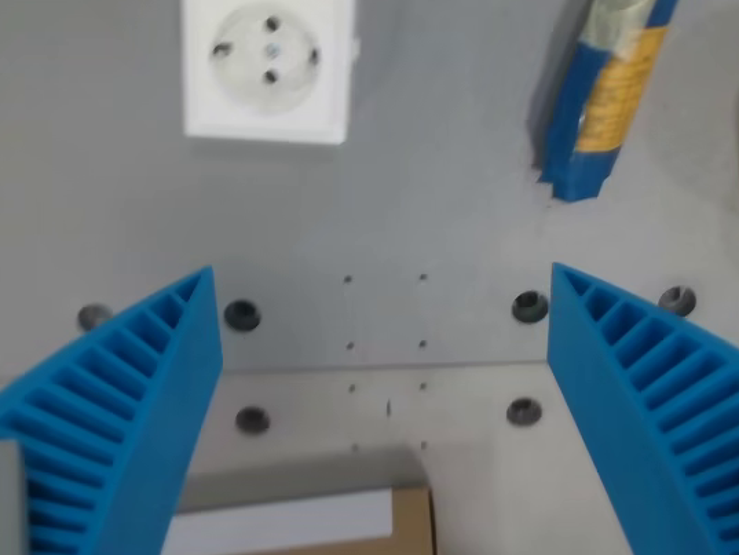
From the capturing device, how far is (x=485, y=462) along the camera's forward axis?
1.460 ft

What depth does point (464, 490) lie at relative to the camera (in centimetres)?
45.3

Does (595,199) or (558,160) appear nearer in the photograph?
(558,160)

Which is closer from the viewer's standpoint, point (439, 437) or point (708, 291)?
point (708, 291)

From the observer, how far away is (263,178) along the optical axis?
14.87 inches

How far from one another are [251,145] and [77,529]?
0.953 ft

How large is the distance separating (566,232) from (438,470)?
0.489 feet

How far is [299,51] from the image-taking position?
32.2cm

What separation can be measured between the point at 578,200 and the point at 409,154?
0.253 feet

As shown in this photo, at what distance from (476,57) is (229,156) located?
117 millimetres

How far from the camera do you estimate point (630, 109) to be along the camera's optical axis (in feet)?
1.110

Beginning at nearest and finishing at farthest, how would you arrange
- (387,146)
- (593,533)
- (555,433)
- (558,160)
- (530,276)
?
1. (558,160)
2. (387,146)
3. (530,276)
4. (555,433)
5. (593,533)

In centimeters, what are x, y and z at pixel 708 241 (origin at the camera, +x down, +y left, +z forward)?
(-1.7, -15.9, 39.1)

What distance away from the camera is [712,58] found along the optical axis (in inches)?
13.96

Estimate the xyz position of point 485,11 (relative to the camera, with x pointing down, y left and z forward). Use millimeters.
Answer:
(-110, -48, 347)

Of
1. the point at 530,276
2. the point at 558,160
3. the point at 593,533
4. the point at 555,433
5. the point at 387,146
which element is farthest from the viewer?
the point at 593,533

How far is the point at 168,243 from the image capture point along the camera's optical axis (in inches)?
15.42

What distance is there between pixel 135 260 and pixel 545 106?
0.661ft

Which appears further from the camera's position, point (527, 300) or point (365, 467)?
point (365, 467)

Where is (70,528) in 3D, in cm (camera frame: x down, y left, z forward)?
(2.8, 3.4, 9.5)

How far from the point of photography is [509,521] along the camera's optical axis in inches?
18.20

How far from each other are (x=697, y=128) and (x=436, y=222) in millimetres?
121

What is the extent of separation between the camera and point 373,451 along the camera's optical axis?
442 millimetres
